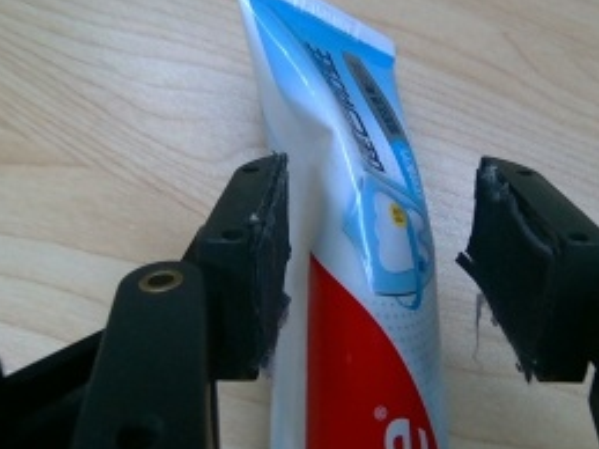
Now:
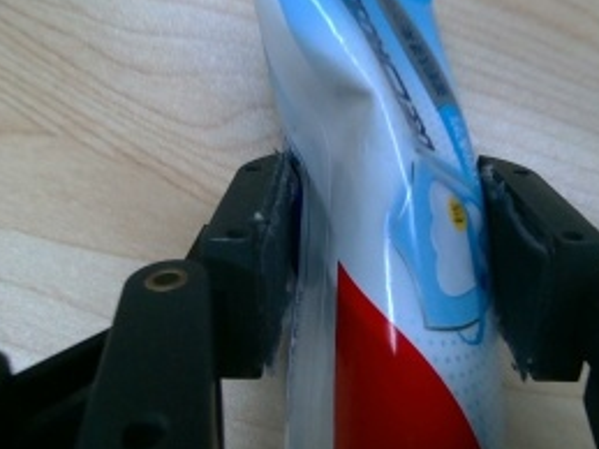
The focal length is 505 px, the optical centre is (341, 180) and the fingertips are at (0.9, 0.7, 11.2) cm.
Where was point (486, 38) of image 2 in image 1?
[435, 94]
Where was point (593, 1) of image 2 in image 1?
[518, 67]
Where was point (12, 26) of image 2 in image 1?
[58, 81]
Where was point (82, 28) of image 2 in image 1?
[114, 83]
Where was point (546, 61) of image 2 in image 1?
[482, 112]
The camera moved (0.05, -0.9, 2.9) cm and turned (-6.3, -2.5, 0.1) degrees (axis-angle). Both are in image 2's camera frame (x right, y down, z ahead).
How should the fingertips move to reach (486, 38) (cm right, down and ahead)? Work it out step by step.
Same point in image 1: (435, 94)
Lens distortion: small
Without the rotation = (435, 94) rotated by (6.3, 2.5, -0.1) degrees = (461, 34)
Shift in x = 461 - 486 = -25 px
Pixels from centre = 461 - 341 = 120 px
Depth = (focal length * move right - pixels from centre * move ahead) / shift = (505 * 0.05 - 120 * 2.9) / (-25) = (25.25 - 348) / (-25) = -322.75 / (-25) = 12.9 cm
Right of the camera = (x - centre x) * depth / focal length = (486 - 341) * 12.9 / 505 = 3.7 cm
Down from the camera = (y - centre y) * depth / focal length = (38 - 180) * 12.9 / 505 = -3.6 cm
Offset = (right, down, depth) - fingertips = (3.7, -3.6, 12.9) - (0.9, 0.7, 11.2) = (2.8, -4.3, 1.7) cm
Between the fingers? no
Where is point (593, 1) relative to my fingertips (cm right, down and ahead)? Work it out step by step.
Same point in image 1: (518, 67)
Lens distortion: small
Without the rotation = (518, 67) rotated by (6.3, 2.5, -0.1) degrees = (549, 4)
Shift in x = 549 - 593 = -44 px
Pixels from centre = 549 - 341 = 208 px
Depth = (focal length * move right - pixels from centre * move ahead) / shift = (505 * 0.05 - 208 * 2.9) / (-44) = (25.25 - 603.2) / (-44) = -577.95 / (-44) = 13.1 cm
Right of the camera = (x - centre x) * depth / focal length = (593 - 341) * 13.1 / 505 = 6.5 cm
Down from the camera = (y - centre y) * depth / focal length = (1 - 180) * 13.1 / 505 = -4.6 cm
Offset = (right, down, depth) - fingertips = (6.5, -4.6, 13.1) - (0.9, 0.7, 11.2) = (5.6, -5.3, 1.9) cm
Between the fingers? no
